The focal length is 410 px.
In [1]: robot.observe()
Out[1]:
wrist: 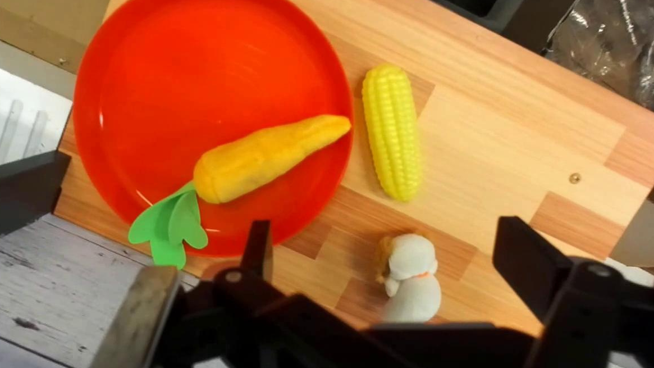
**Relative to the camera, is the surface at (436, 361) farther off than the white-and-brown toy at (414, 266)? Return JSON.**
{"result": false}

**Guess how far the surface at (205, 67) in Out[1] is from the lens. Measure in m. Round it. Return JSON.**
{"result_m": 0.28}

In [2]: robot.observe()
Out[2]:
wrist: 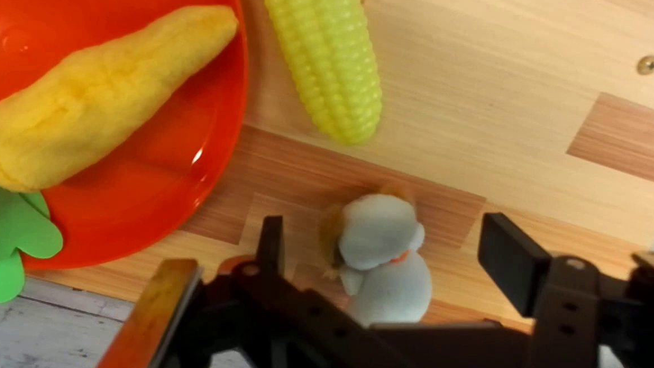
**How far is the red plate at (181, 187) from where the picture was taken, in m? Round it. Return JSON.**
{"result_m": 0.19}

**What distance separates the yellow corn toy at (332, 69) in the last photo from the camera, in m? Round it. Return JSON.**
{"result_m": 0.15}

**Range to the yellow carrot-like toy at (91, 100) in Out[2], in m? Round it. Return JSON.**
{"result_m": 0.14}

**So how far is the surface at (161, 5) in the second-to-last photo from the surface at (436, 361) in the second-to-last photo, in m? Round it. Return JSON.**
{"result_m": 0.27}

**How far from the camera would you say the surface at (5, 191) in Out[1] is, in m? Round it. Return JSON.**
{"result_m": 0.23}

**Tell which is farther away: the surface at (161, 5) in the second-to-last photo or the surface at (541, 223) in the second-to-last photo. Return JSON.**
{"result": "surface at (541, 223) in the second-to-last photo"}

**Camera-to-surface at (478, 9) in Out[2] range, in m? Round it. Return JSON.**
{"result_m": 0.17}

